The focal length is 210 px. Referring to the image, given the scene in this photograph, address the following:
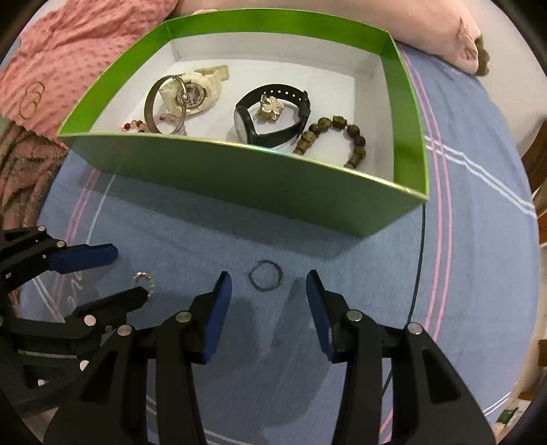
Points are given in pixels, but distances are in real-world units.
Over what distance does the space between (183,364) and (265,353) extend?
0.083 metres

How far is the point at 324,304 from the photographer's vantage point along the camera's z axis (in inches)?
3.35

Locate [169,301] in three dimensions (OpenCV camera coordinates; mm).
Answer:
(-73, 56, 132)

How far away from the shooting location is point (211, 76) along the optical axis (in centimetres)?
15.1

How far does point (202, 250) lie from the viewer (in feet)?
0.465

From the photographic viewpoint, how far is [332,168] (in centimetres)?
7.5

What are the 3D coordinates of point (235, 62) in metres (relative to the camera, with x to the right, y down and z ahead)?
(-0.043, -0.201, 0.203)

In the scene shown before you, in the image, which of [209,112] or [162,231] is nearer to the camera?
[162,231]

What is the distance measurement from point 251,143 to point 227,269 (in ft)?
0.290

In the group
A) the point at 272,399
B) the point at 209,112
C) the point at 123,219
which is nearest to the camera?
the point at 272,399

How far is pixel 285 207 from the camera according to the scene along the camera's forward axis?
13.0 centimetres

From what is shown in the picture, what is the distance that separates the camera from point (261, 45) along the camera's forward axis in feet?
0.606

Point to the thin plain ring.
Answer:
(266,276)

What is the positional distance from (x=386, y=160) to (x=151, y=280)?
7.48 inches

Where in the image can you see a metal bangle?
(164, 106)

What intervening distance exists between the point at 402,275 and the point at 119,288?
0.223 meters

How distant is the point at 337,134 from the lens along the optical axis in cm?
16.3

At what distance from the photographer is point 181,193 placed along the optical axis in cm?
15.5

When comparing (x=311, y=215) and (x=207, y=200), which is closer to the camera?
(x=311, y=215)
